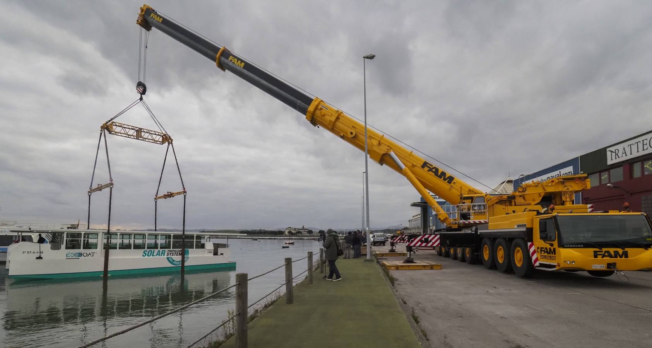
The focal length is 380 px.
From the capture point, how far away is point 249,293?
51.5 ft

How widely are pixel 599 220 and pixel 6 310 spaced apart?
21.6 m

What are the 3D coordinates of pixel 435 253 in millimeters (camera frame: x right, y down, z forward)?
(8374, 6100, 28906)

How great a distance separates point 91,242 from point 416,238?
22.0 metres

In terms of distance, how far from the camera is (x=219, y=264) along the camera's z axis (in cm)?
3369

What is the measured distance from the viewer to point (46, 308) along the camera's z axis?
1552cm

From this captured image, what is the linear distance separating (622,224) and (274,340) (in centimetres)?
1056

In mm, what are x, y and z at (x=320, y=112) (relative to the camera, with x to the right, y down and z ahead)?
(-260, -3047, 18812)

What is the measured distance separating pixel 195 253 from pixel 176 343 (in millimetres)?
24183

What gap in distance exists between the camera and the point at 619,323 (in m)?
6.43

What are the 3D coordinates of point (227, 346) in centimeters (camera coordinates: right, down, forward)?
(-136, 238, 523)

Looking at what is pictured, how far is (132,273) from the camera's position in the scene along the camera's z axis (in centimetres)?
2716

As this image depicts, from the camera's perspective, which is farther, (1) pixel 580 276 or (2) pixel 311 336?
(1) pixel 580 276

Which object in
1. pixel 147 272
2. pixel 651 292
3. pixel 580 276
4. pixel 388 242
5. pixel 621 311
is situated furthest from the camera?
pixel 388 242

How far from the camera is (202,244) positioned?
108 ft

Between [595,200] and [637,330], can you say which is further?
[595,200]

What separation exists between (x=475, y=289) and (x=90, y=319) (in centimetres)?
1264

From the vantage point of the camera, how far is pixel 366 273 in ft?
43.3

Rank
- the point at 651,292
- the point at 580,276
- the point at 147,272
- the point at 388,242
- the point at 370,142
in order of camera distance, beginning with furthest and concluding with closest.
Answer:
the point at 388,242 → the point at 147,272 → the point at 370,142 → the point at 580,276 → the point at 651,292

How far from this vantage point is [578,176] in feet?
45.9

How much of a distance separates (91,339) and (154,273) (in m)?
20.0

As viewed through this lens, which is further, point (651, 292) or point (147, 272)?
point (147, 272)

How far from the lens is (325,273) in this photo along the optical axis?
1323 cm
